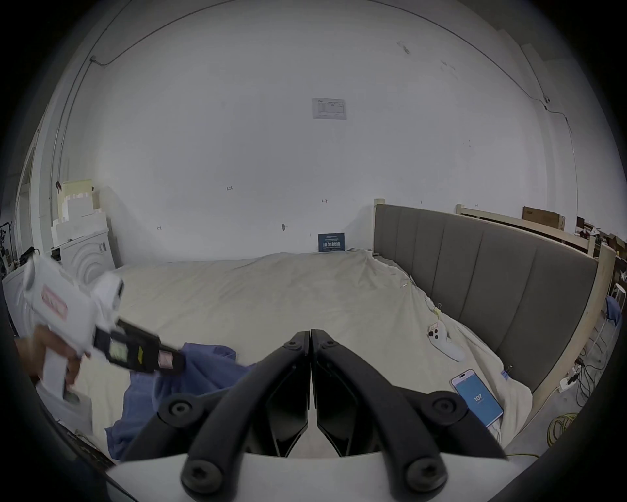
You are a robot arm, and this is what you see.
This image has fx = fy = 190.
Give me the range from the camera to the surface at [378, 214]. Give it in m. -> Somewhere near 1.045 m.
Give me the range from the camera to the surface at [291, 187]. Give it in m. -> Somewhere near 1.120 m.
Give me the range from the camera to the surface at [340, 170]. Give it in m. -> Somewhere near 1.115 m.
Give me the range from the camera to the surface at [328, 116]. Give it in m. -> Somewhere near 1.002 m.
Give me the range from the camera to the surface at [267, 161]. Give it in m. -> Somewhere near 1.058 m.
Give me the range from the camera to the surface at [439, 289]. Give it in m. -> Somewhere near 0.515 m.
